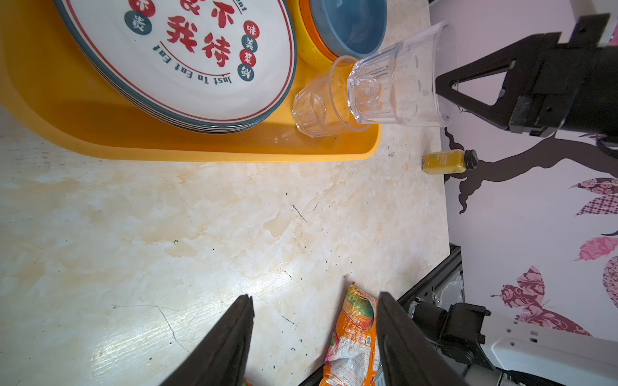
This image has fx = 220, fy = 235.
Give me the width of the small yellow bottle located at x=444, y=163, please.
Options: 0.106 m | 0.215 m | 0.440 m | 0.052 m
0.052 m
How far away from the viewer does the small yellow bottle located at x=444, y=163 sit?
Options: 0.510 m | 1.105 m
0.510 m
